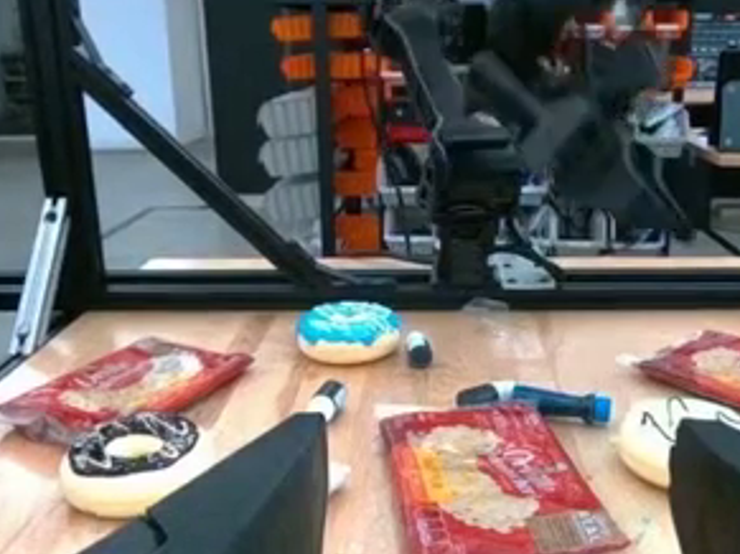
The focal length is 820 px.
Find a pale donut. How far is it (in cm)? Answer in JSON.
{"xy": [133, 461], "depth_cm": 44.3}
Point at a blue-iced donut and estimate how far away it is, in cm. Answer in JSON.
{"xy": [347, 329], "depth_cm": 64.1}
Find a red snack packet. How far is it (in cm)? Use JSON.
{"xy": [504, 519], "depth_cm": 40.7}
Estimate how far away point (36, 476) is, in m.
0.480
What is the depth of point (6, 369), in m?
0.635
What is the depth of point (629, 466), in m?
0.475
